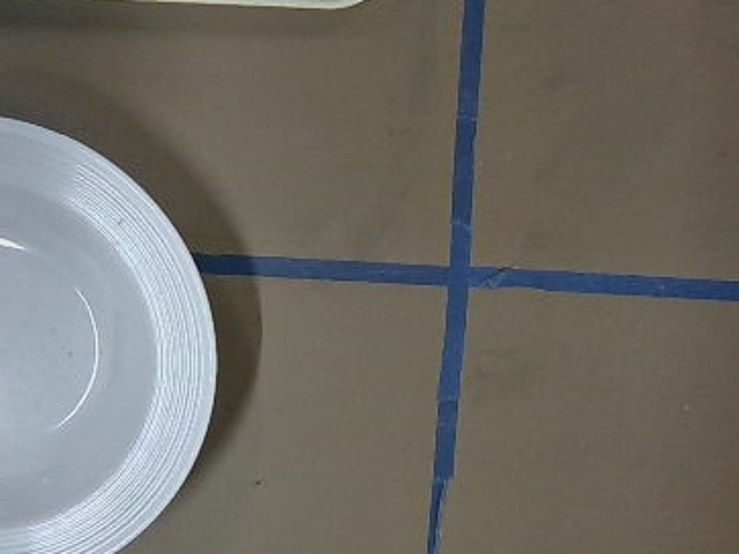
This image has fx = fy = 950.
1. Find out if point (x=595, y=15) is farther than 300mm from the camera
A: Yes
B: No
A
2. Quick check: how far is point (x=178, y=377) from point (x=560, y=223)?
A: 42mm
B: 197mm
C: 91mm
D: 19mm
B
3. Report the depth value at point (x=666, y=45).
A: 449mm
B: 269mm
A
